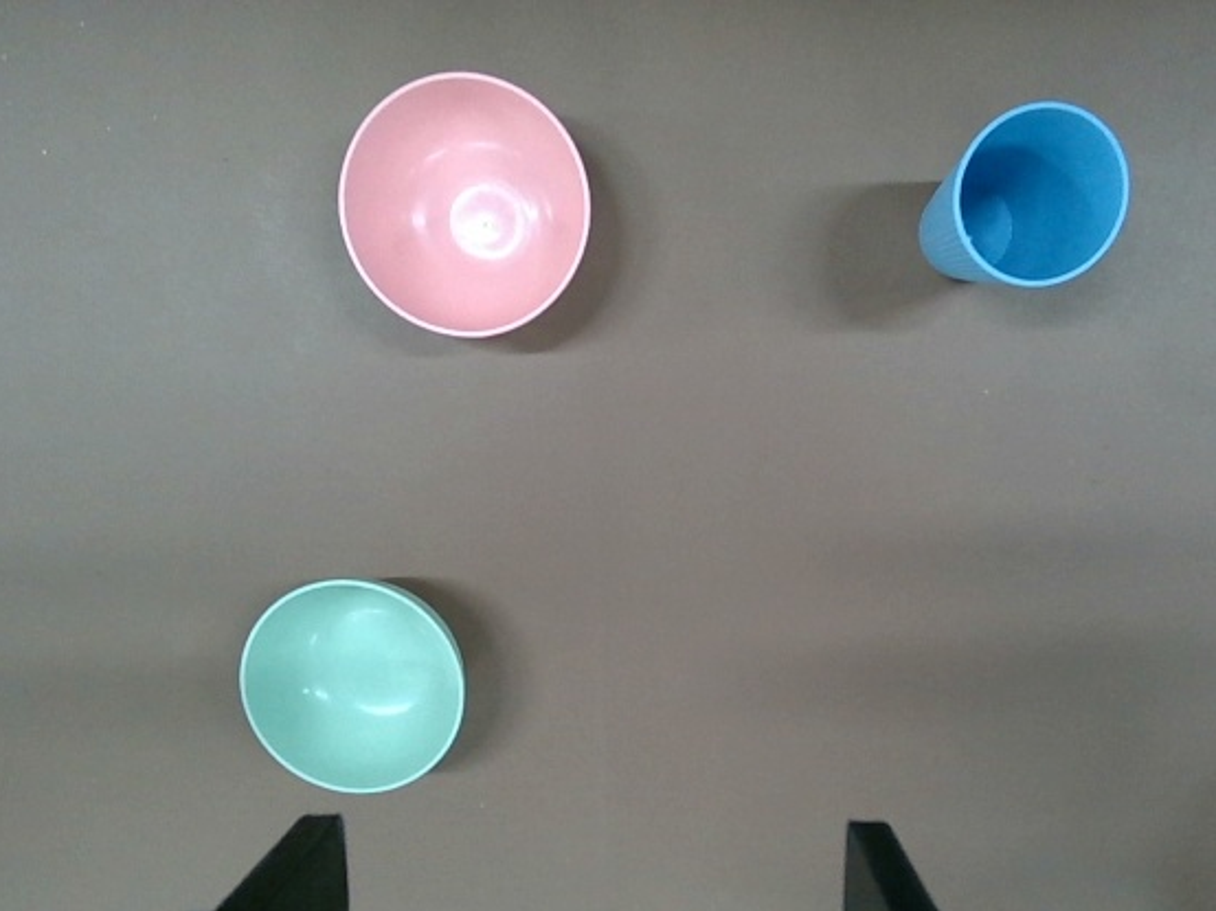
I'm curious how wide the green bowl is.
a: 0.766 m b: 0.427 m c: 0.238 m d: 0.133 m
Answer: d
